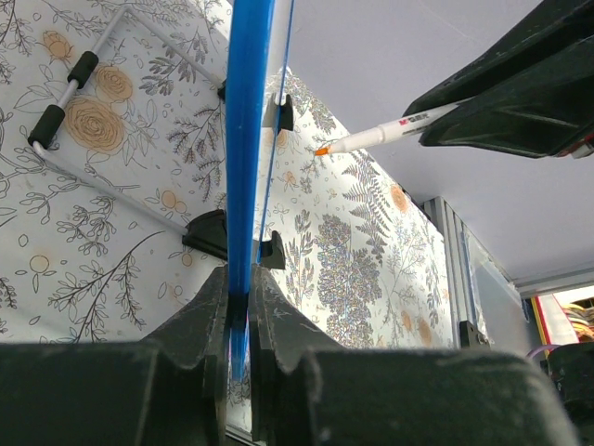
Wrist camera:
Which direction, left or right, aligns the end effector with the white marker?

right

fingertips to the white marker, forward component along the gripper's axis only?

approximately 0.079 m

